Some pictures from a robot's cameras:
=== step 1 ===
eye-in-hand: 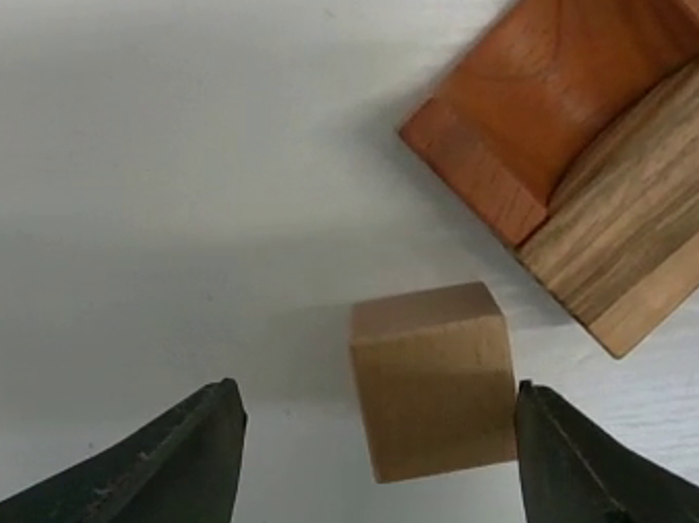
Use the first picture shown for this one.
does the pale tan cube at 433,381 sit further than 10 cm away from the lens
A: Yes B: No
A
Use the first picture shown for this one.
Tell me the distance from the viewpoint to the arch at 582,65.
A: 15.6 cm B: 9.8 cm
A
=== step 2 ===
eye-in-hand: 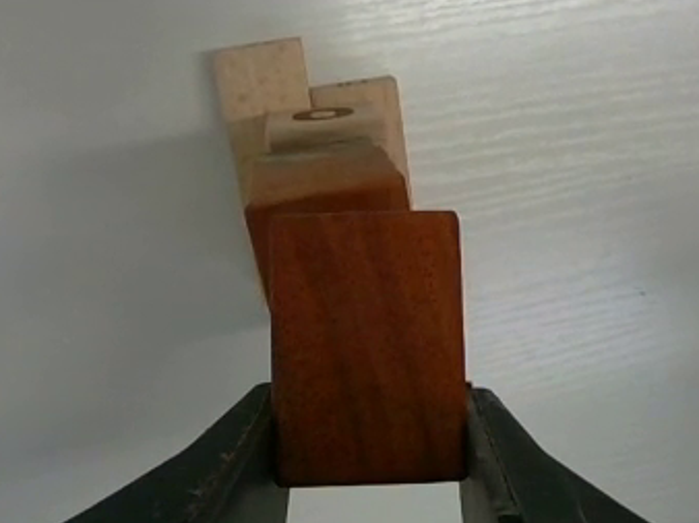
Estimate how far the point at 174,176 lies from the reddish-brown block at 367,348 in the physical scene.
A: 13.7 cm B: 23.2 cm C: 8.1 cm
A
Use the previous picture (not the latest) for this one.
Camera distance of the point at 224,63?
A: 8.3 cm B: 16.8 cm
B
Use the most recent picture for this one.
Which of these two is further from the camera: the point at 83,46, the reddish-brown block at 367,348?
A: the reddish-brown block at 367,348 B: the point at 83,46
B
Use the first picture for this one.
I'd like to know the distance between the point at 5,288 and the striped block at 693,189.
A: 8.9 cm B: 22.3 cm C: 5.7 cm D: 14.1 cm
D
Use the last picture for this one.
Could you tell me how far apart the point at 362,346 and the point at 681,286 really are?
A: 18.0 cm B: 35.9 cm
A
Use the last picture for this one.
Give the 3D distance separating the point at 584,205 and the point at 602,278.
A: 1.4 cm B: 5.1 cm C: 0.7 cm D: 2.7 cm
D
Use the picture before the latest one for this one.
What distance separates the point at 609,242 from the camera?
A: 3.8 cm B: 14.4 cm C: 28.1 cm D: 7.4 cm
B
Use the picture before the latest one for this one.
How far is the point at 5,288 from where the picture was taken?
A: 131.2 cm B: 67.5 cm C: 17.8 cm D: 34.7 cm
C
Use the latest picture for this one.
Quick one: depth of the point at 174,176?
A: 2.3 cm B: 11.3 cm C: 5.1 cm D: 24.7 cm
D
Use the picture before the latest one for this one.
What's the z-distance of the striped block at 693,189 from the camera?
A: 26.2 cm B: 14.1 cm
B
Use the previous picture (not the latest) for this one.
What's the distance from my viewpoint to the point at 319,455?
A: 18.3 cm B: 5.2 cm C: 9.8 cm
A
